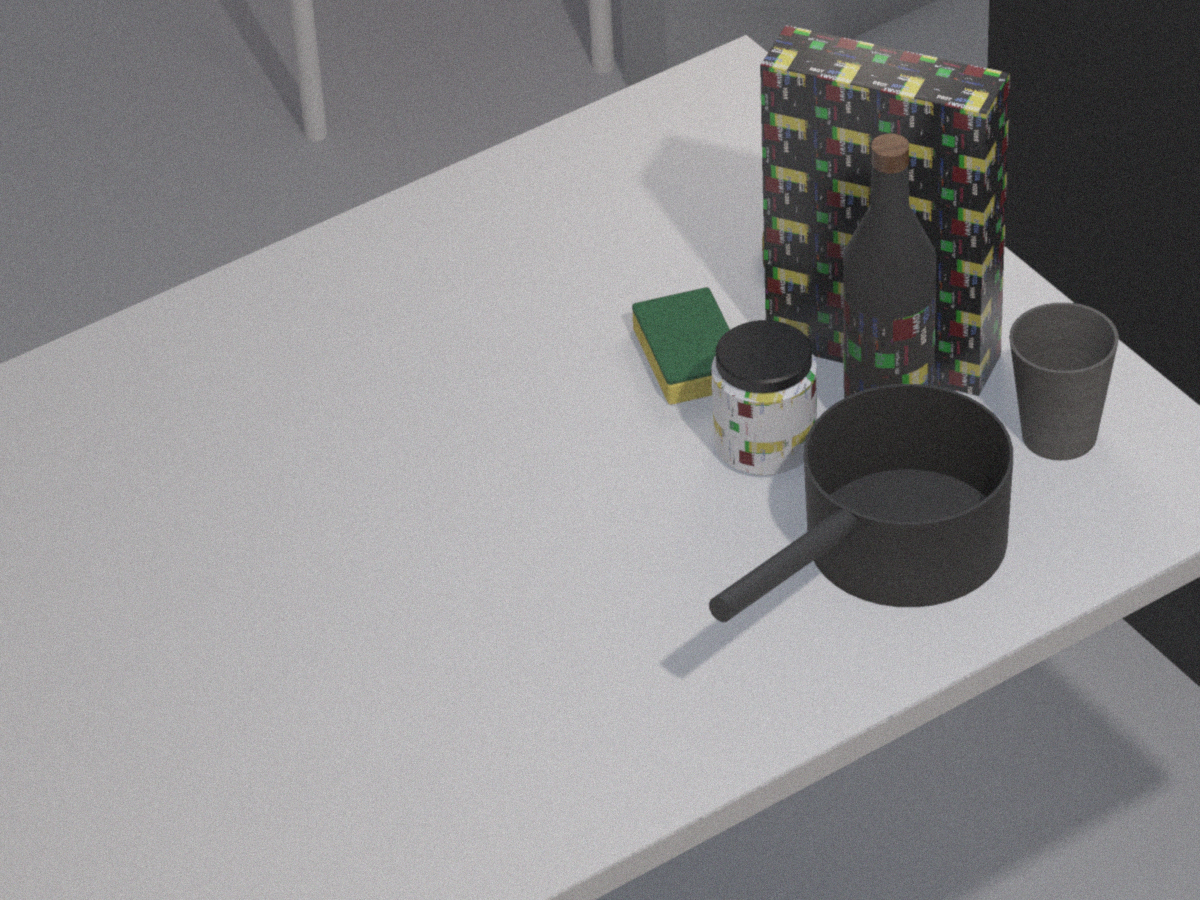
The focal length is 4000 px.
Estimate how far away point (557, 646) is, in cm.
323.0
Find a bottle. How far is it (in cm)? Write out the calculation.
Location: (889, 283)
Edges: (843, 266), (935, 266)
Size in the image = 935 - 843 = 92 px
Physical size ≈ 7.5 cm
Distance = focal length * physical size / size in the image = 4000 * 7.5 / 92 = 326.1 cm
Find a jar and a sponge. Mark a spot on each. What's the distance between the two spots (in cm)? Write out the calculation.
Jar: at (763, 396), depth ≈ 330.8 cm
Sponge: at (680, 341), depth ≈ 345.8 cm
Offset across the image ≈ 8.2 cm
Depth offset = 345.8 - 330.8 = 15.0 cm
Distance = sqrt(offset across the image^2 + depth offset^2) = sqrt(8.2^2 + 15.0^2) = 17.1 cm
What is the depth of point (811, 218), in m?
3.38
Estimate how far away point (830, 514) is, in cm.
321.5
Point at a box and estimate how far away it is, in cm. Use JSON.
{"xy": [833, 179], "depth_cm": 333.9}
